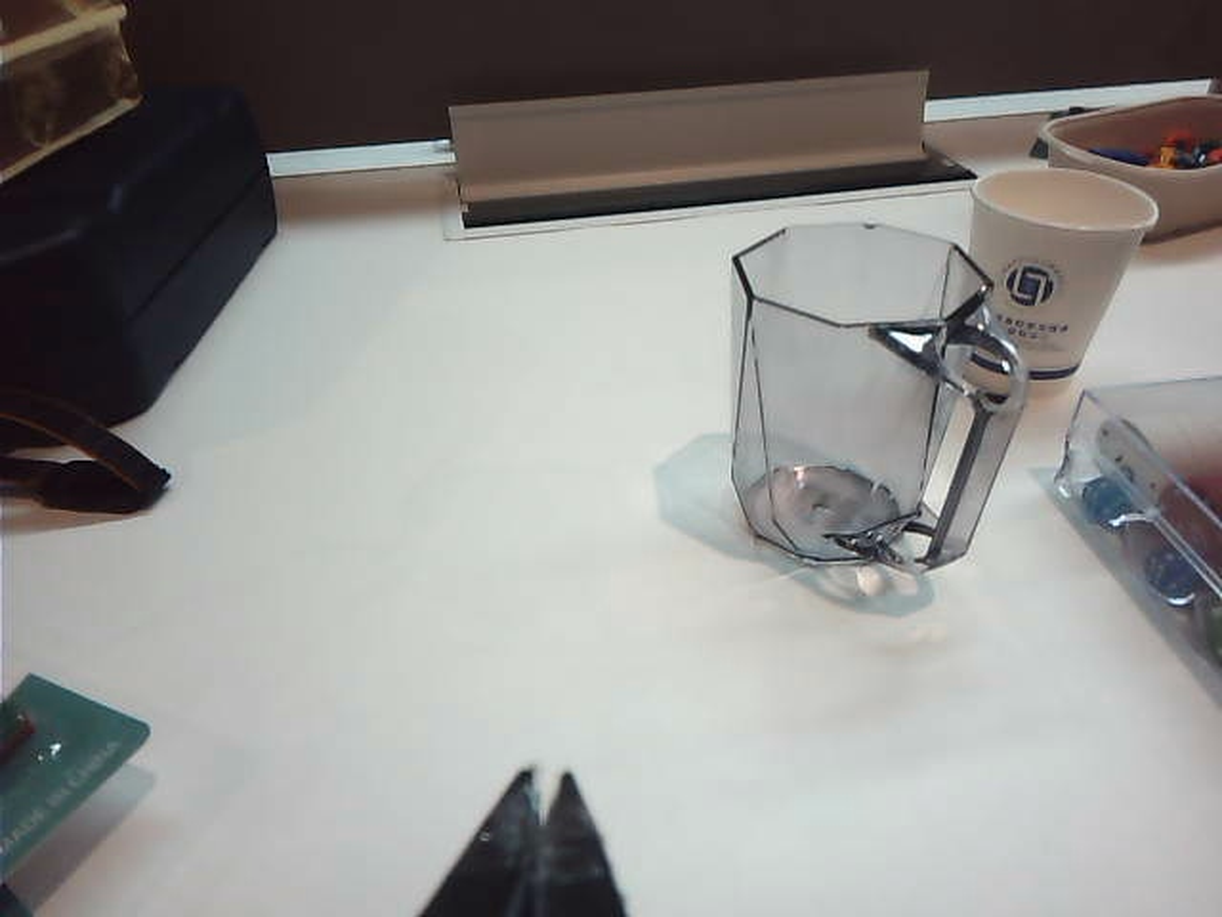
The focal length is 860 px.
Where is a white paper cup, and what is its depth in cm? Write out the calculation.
Location: (1058, 234)
Edges: (972, 224), (1110, 298)
Size in the image = √((1110 - 972)² + (298 - 224)²) = 157 px
True size ≈ 6.5 cm
Distance = focal length · true size / size in the image = 860 · 6.5 / 157 = 35.6 cm
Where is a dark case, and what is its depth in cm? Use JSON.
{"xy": [142, 224], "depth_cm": 40.2}
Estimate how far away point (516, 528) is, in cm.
33.6
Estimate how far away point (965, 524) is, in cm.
26.7
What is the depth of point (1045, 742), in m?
0.255
